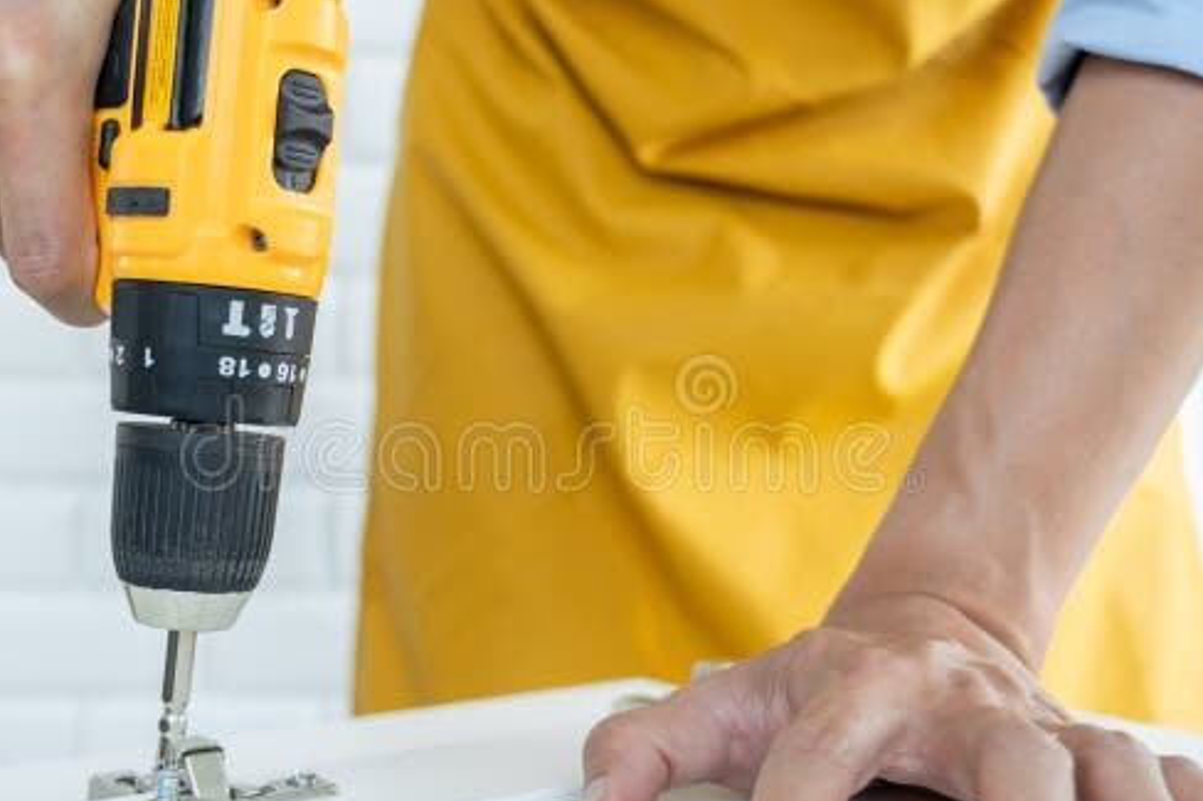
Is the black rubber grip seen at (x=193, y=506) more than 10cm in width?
no
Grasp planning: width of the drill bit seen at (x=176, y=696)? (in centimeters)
approx. 0.6cm
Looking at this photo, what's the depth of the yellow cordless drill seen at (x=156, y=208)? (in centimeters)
approx. 61.2cm
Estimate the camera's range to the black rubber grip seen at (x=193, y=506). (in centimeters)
approx. 59.8cm
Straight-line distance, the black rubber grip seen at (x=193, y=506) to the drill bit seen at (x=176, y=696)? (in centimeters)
approx. 5.6cm
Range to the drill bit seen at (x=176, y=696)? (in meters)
approx. 0.625m
